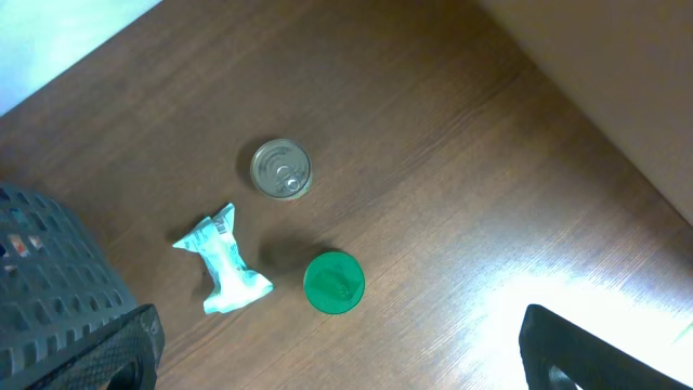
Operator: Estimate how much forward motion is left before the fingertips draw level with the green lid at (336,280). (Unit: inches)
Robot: 9 inches.
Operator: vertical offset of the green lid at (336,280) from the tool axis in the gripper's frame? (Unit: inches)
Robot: Down: 7 inches.
